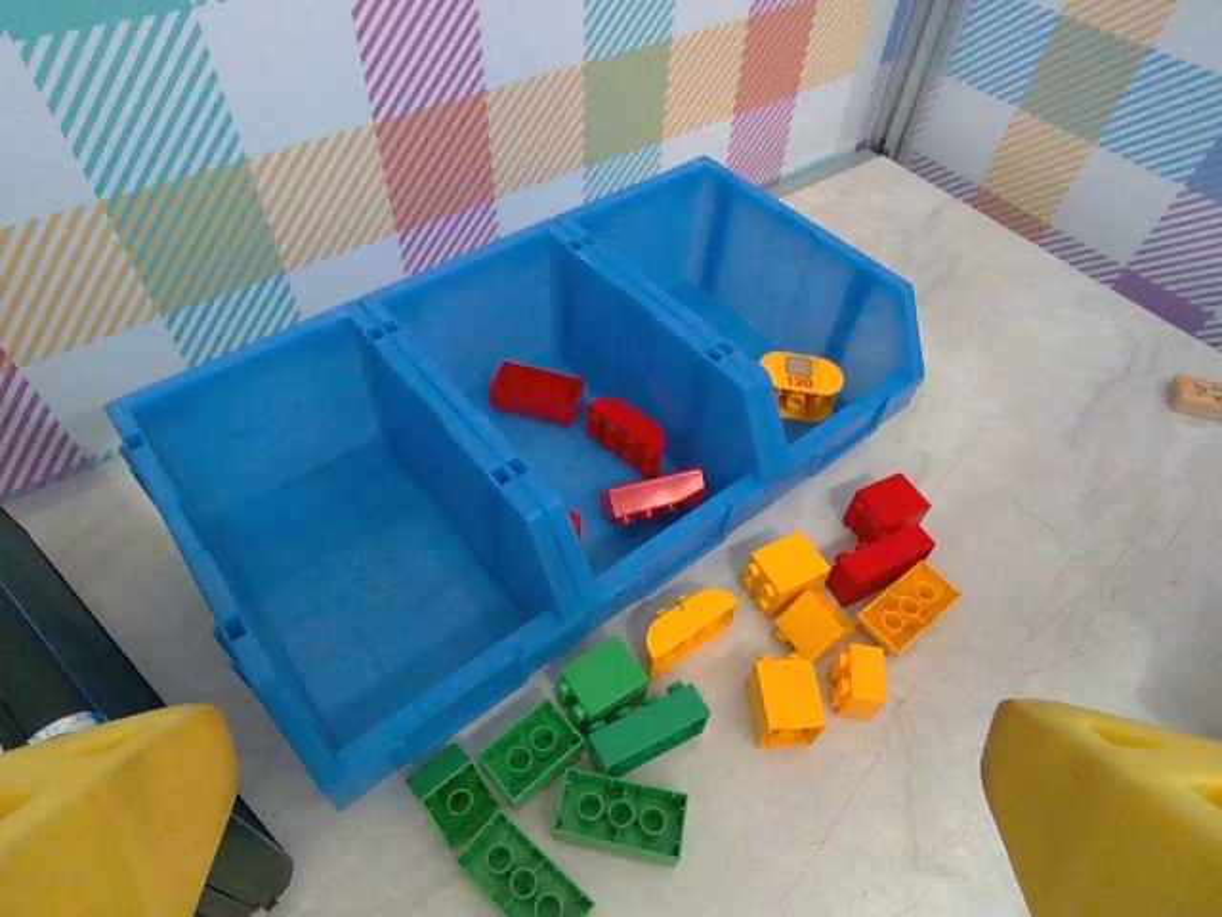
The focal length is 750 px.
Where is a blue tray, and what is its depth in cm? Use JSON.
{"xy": [239, 362], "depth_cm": 43.3}
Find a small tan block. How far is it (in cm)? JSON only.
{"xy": [1200, 396], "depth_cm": 58.9}
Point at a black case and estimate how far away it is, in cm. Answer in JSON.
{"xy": [58, 669], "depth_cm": 21.7}
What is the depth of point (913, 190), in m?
0.790
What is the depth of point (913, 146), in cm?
87.1
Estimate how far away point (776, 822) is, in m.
0.392
